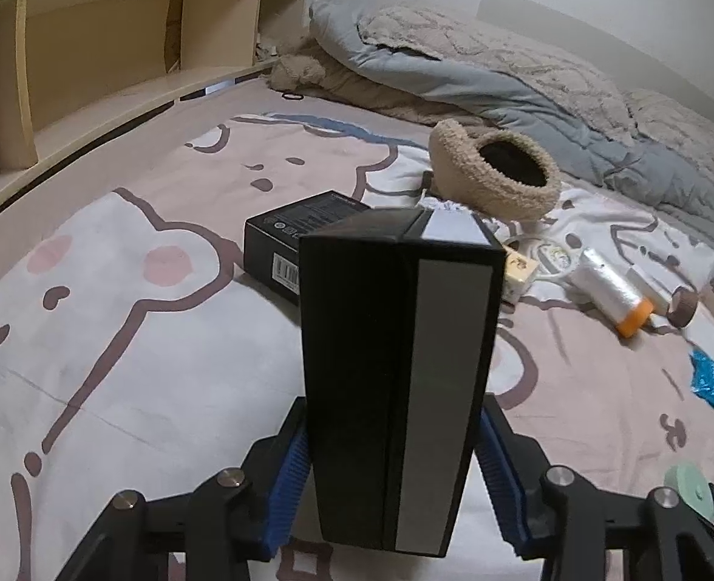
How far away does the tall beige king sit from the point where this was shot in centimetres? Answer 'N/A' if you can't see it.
N/A

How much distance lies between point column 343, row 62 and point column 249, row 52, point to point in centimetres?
32.7

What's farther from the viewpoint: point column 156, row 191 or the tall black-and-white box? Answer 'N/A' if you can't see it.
point column 156, row 191

